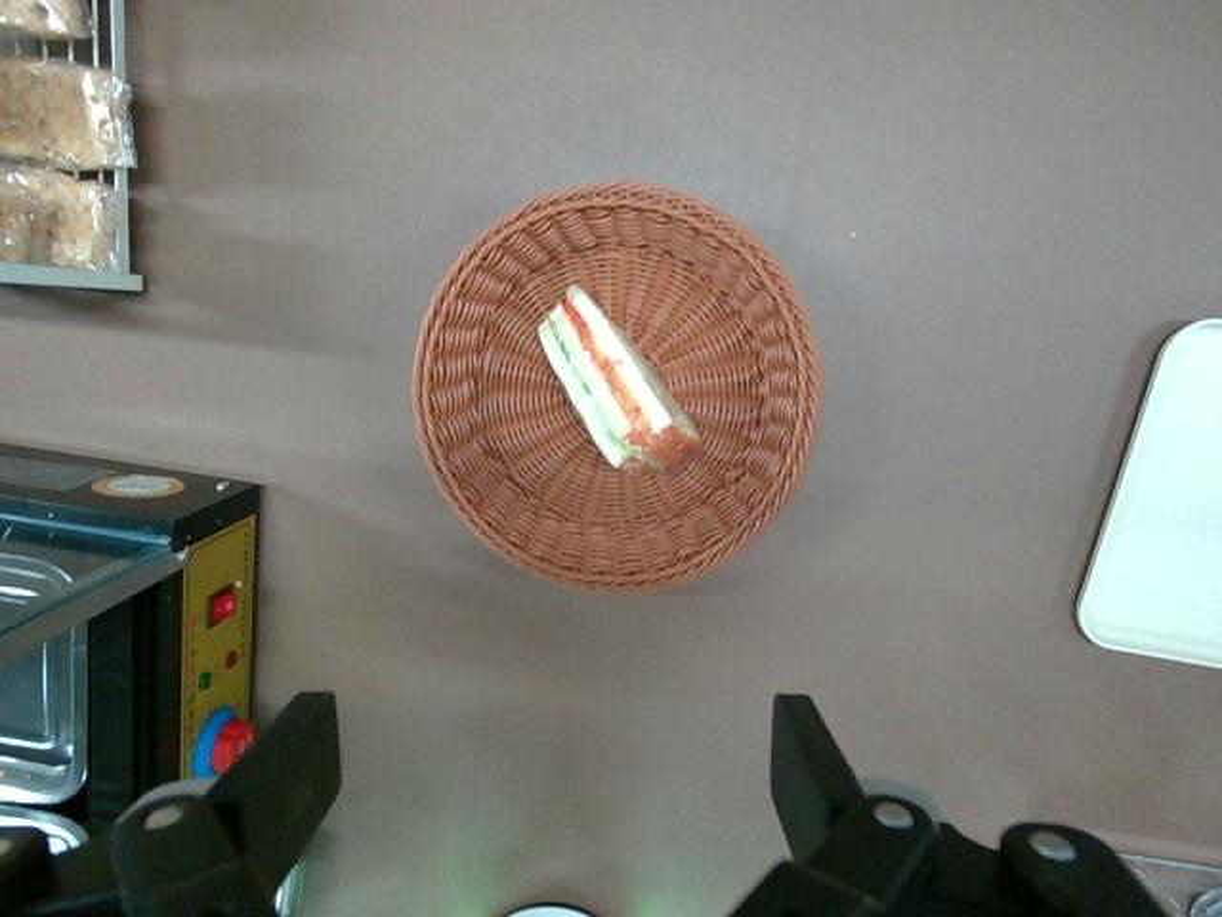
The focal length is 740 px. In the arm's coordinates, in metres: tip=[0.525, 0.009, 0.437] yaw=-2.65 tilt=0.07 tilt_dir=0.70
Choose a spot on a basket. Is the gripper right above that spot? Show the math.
Basket: pixel (487, 469)
Where the gripper would land: (627, 464)
Error right in the picture ≈ -0.116 m
Error up in the picture ≈ -0.023 m
Picture right, in the arm's axes = (cos(yaw), sin(yaw)) = (cos(-2.65), sin(-2.65)) = (-0.882, -0.472)
Picture up, in the arm's axes = (-sin(yaw), cos(yaw)) = (0.472, -0.882)
Move = error right × picture right + error up × picture up = -0.116 × (-0.882, -0.472) + (-0.023) × (0.472, -0.882) = (0.091, 0.075) m
New position = tip + move = (0.525, 0.009) + (0.091, 0.075) = (0.616, 0.084) m
Distance to move = √(0.091² + 0.075²) = 0.118 m
Lined up (within 0.02 m)? 0.118 ≥ 0.02, so no
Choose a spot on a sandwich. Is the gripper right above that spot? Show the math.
Sandwich: pixel (615, 379)
Where the gripper would land: (627, 464)
Error right in the picture ≈ -0.010 m
Error up in the picture ≈ 0.052 m
Picture right, in the arm's axes = (cos(yaw), sin(yaw)) = (cos(-2.65), sin(-2.65)) = (-0.882, -0.472)
Picture up, in the arm's axes = (-sin(yaw), cos(yaw)) = (0.472, -0.882)
Move = error right × picture right + error up × picture up = -0.010 × (-0.882, -0.472) + 0.052 × (0.472, -0.882) = (0.033, -0.041) m
New position = tip + move = (0.525, 0.009) + (0.033, -0.041) = (0.558, -0.032) m
Distance to move = √(0.033² + (-0.041)²) = 0.053 m
Lined up (within 0.02 m)? 0.053 ≥ 0.02, so no
